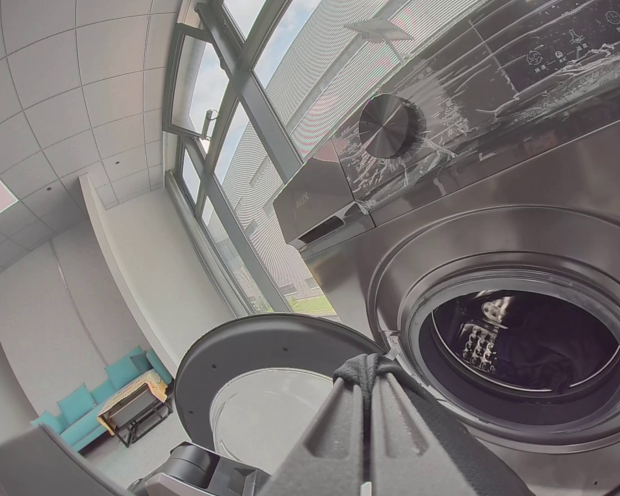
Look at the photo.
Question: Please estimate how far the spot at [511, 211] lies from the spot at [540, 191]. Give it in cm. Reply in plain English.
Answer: They're about 3.0 centimeters apart.

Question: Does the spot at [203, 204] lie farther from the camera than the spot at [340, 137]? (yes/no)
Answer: Yes.

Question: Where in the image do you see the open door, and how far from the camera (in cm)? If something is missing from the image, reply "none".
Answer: [260, 347], 36.0 centimeters

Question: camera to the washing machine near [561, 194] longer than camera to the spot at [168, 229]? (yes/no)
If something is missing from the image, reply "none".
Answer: No.

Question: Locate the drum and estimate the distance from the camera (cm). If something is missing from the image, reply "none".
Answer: [470, 339], 49.3 centimeters

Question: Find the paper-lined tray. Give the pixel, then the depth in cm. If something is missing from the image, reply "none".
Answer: none

